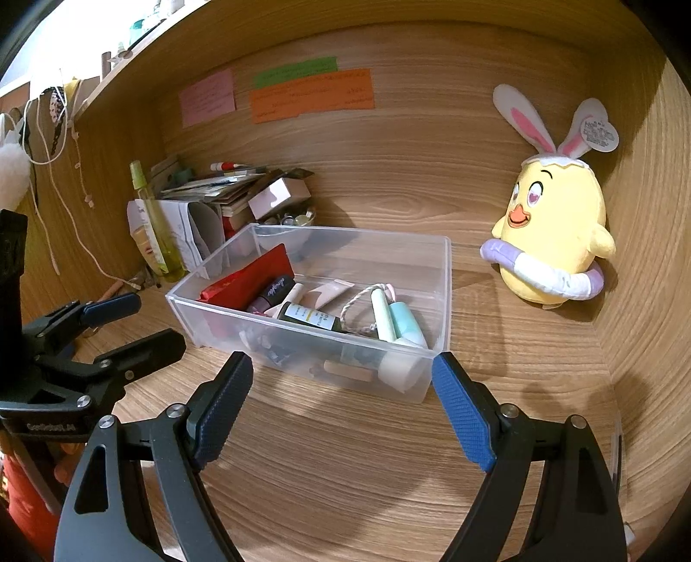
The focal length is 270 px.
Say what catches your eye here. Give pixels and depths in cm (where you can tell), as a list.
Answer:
- yellow chick plush (555, 234): 19.7 cm
- green bottle (312, 321)

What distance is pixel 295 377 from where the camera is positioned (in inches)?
9.38

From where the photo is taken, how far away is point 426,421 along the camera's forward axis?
0.188 metres

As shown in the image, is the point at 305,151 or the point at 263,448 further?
the point at 305,151

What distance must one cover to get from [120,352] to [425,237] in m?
0.283

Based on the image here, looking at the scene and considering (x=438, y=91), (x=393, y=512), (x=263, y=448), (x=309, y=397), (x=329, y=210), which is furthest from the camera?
(x=329, y=210)

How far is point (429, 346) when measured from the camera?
251 millimetres

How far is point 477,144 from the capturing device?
0.296 m

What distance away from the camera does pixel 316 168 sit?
398 millimetres

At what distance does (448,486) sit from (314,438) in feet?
0.363

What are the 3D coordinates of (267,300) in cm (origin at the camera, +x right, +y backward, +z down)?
(-8.3, -29.1, 1.4)

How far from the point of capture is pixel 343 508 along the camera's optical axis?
0.138 meters

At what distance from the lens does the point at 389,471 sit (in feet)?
0.520

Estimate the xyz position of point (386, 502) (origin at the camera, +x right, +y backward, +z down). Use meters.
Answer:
(0.031, -0.139, 0.149)

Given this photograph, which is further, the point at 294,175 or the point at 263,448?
the point at 294,175

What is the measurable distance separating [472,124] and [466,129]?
0.040 feet

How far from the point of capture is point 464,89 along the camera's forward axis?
25.5cm

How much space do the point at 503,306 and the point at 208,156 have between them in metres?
0.559
